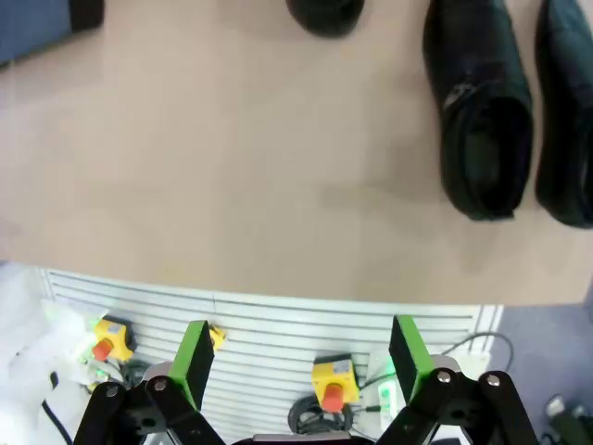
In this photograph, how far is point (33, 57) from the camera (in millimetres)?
355

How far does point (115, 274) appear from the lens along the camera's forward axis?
0.456m

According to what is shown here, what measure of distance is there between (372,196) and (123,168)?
0.312m

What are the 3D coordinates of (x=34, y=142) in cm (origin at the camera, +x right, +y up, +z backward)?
(-41.2, 13.9, -40.4)

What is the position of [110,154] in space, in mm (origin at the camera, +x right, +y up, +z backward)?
(-244, 100, -390)

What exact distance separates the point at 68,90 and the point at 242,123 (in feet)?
0.898

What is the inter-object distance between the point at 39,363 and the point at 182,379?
28.38 inches

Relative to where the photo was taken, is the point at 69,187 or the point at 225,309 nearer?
the point at 69,187

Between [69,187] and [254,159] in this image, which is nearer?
[254,159]

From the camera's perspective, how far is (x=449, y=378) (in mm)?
95

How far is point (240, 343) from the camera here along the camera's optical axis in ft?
2.091

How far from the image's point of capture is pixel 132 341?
0.685m

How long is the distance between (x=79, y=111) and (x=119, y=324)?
0.472 m

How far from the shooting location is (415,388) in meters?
0.101

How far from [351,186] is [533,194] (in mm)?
220

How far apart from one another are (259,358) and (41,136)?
569 millimetres

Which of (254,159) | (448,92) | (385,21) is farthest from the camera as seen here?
(254,159)

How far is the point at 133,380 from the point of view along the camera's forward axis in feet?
2.300

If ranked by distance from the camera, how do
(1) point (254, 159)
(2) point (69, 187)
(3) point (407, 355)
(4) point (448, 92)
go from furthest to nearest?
1. (2) point (69, 187)
2. (1) point (254, 159)
3. (4) point (448, 92)
4. (3) point (407, 355)

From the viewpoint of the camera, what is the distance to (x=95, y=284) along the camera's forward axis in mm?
658

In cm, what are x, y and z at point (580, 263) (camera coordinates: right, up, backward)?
(38.5, -4.5, -33.7)

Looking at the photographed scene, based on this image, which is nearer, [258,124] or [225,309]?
[258,124]

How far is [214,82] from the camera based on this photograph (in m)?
0.341
